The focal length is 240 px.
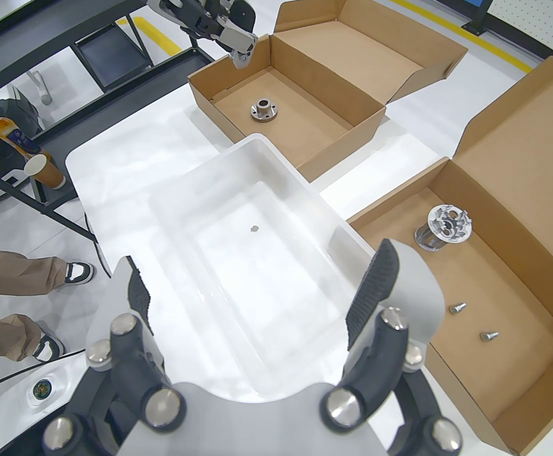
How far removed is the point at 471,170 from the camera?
34.1 cm

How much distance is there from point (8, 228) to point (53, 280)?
638 mm

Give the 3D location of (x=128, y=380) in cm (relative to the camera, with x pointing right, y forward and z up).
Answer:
(-4.0, 6.1, -4.1)

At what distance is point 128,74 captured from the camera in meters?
1.592

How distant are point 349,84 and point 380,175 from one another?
176mm

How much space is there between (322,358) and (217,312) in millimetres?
159

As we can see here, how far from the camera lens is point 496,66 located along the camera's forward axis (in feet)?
4.100

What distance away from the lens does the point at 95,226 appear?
0.410 metres

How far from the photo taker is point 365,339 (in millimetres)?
78

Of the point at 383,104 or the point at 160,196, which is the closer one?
the point at 160,196

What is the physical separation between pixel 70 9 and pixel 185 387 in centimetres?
88.8

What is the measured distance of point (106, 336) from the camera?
2.94 inches

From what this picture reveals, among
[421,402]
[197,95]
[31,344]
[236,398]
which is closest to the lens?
[421,402]

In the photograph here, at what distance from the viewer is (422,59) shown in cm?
48.5

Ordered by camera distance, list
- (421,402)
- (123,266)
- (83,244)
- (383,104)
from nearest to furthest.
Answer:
(421,402)
(123,266)
(383,104)
(83,244)

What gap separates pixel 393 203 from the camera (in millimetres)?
376

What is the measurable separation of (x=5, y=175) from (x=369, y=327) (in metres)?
1.856

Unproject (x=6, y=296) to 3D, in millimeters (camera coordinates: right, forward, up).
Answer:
(-1355, 1068, -345)

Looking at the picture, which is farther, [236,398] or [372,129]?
[372,129]

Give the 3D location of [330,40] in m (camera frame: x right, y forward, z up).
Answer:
(0.115, 0.504, 0.403)

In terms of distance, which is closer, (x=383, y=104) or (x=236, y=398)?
(x=236, y=398)

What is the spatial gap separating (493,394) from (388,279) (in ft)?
1.211

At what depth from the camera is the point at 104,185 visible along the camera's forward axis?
44.5 centimetres
